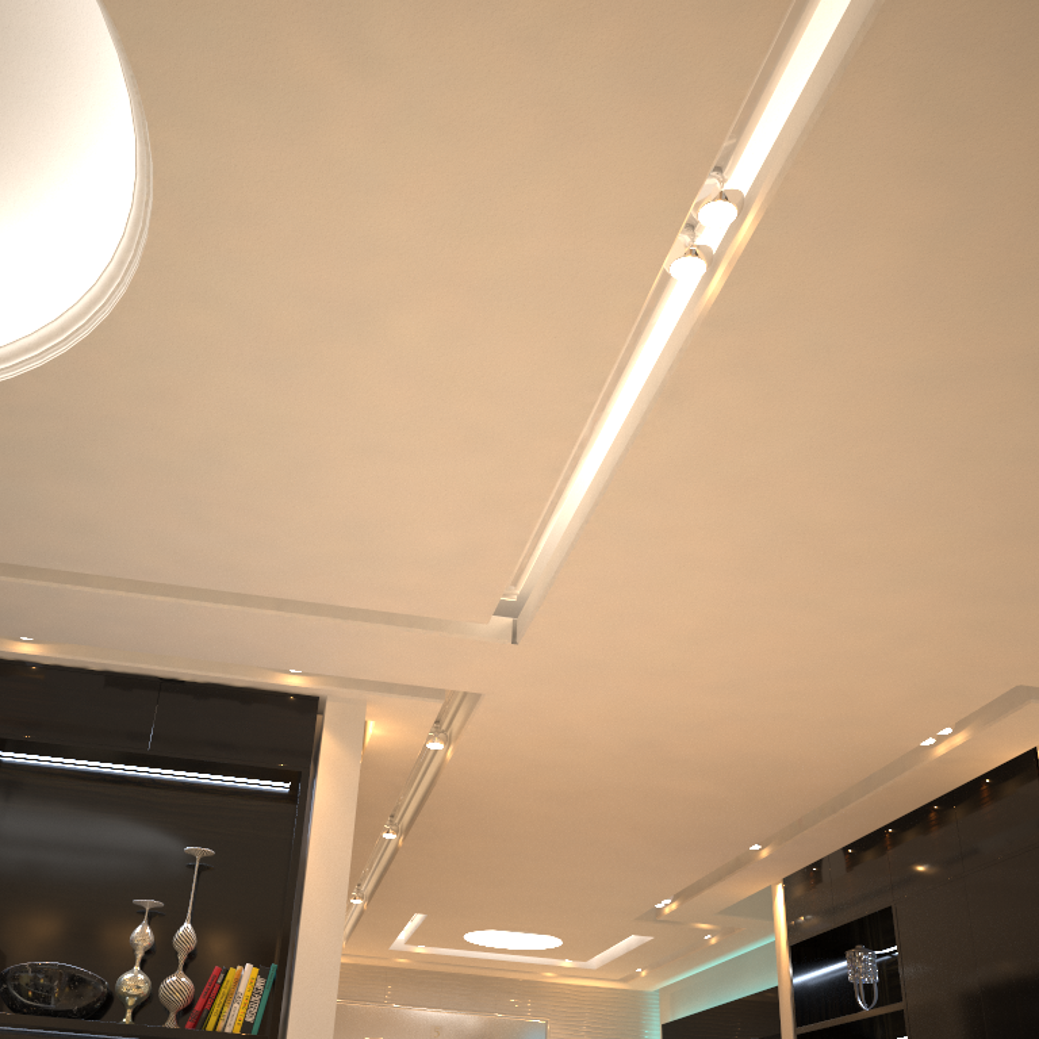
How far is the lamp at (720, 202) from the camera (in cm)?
237.0
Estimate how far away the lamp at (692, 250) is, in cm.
251.1
